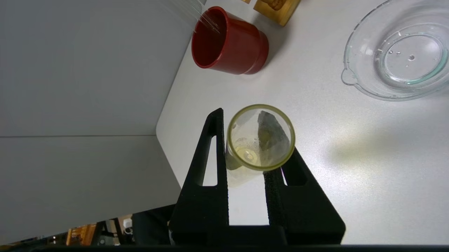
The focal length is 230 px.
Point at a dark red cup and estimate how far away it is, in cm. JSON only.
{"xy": [229, 44], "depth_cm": 28.5}
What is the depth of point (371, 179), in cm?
23.0
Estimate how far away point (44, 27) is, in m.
0.362
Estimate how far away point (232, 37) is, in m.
0.284
